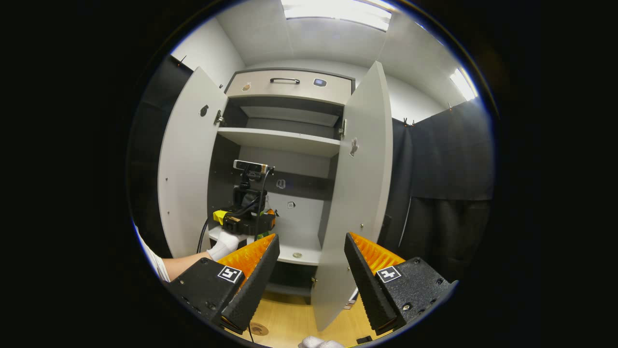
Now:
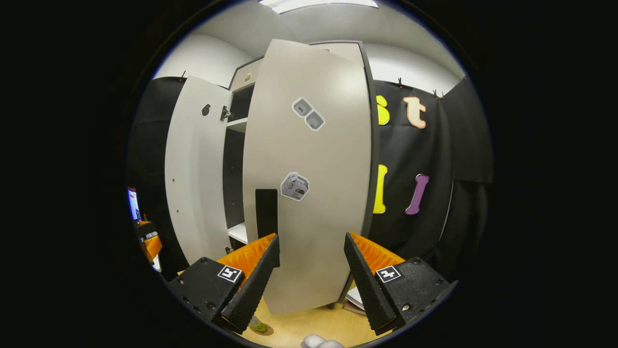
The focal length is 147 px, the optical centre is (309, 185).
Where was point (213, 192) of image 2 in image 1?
[199, 195]
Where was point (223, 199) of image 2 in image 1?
[206, 203]
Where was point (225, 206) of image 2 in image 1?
[208, 209]
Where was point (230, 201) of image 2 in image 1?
[210, 205]
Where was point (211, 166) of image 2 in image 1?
[200, 169]
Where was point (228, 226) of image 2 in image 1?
[208, 229]
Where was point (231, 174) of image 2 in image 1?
[214, 178]
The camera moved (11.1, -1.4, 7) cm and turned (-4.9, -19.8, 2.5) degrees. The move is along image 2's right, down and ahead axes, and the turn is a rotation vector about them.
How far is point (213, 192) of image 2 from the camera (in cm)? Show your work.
In image 1: (199, 195)
Lens distortion: too large to triangulate
Estimated depth ≈ 42.5 cm
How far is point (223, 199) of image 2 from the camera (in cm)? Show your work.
In image 1: (206, 203)
Lens distortion: too large to triangulate
Estimated depth ≈ 47.0 cm
